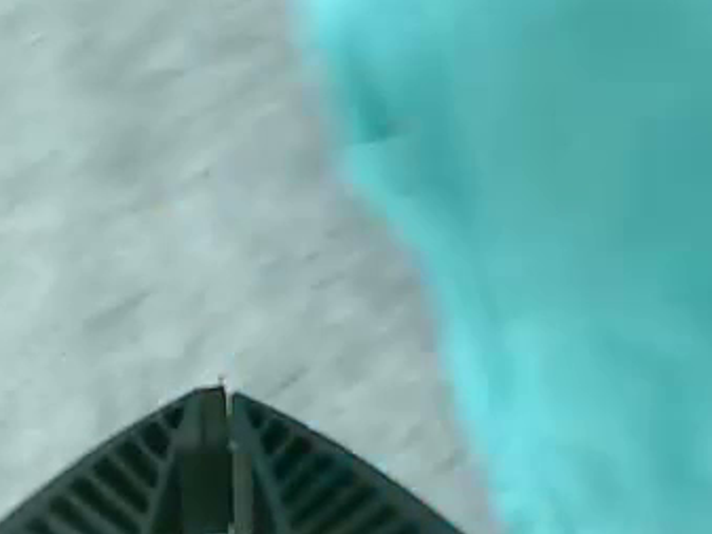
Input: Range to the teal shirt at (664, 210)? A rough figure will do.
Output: It's 19 cm away.
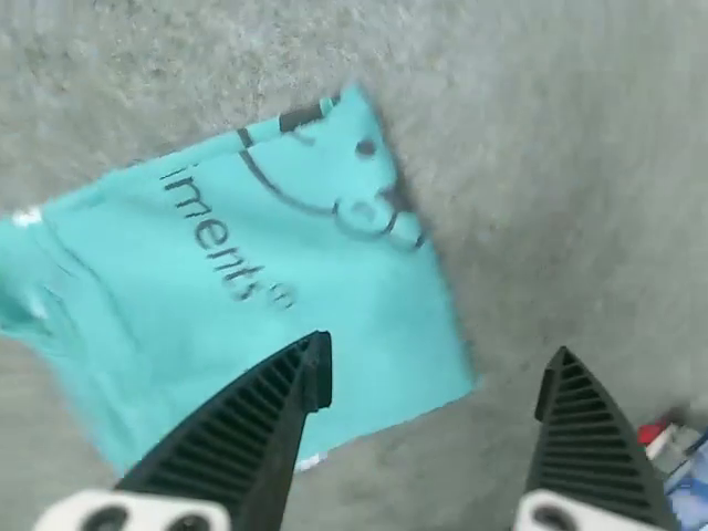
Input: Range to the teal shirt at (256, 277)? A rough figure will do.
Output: It's 24 cm away.
